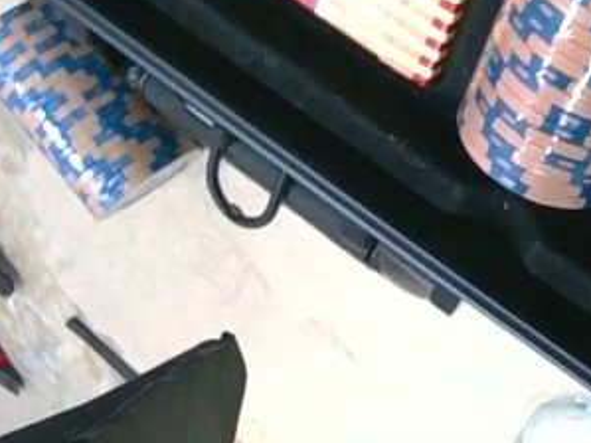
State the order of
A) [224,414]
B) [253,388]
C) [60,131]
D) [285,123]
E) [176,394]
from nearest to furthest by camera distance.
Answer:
[176,394] → [224,414] → [285,123] → [60,131] → [253,388]

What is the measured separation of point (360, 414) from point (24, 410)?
11.55 inches

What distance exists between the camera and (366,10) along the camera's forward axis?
193mm

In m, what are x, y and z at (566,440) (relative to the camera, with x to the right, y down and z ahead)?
(0.085, 0.069, 0.265)

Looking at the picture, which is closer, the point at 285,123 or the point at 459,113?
the point at 459,113

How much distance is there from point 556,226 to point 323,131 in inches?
2.30

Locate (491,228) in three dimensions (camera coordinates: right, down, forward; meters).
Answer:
(0.043, 0.002, 0.188)

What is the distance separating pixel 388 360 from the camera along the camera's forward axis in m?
0.307

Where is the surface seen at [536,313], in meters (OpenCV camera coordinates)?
(0.051, 0.020, 0.178)

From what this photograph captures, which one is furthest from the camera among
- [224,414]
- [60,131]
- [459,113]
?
[60,131]

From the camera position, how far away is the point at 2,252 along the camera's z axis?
0.467 meters

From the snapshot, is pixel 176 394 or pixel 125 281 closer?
pixel 176 394

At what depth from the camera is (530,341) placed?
0.583 ft

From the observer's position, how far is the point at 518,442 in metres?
0.281

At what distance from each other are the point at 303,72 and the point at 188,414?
0.311 feet

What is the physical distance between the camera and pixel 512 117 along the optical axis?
0.515 feet

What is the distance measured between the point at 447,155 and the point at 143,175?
0.420 feet

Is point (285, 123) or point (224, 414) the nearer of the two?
point (224, 414)

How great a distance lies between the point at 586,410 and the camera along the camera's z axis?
0.252m

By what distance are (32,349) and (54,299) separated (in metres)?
0.064

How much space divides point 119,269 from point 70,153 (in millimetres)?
117

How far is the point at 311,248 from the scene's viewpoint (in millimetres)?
302

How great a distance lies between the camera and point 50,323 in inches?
18.78
